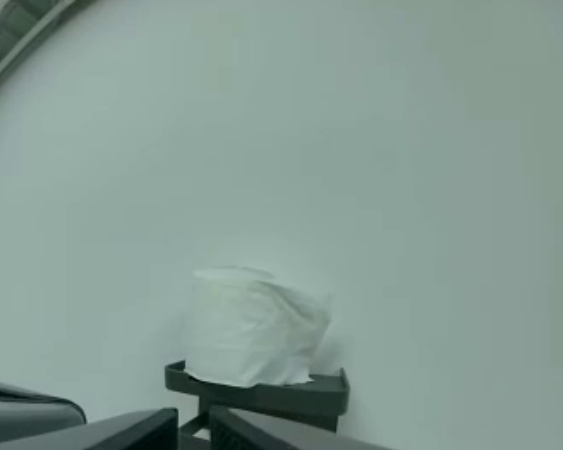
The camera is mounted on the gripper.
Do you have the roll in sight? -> Yes
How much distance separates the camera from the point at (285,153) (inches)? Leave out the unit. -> 14.0
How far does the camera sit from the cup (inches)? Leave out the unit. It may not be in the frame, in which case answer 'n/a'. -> n/a
